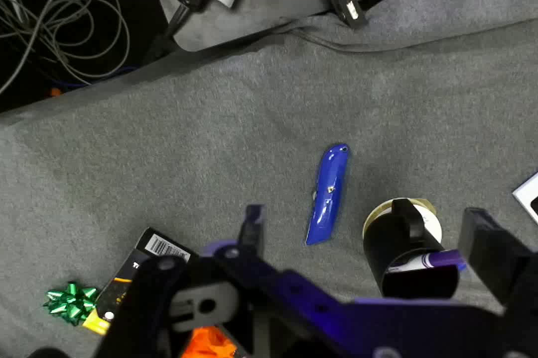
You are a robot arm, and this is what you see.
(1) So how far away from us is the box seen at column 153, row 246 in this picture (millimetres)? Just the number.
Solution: 442
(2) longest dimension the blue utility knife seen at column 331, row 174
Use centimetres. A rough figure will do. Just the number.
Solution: 13
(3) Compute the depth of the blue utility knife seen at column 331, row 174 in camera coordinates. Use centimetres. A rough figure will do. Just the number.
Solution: 45
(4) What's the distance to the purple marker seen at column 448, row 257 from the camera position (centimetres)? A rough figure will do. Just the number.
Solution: 34
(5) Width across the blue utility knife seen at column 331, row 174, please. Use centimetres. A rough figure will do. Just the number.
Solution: 3
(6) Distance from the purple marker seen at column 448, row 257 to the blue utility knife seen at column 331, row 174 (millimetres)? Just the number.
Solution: 169
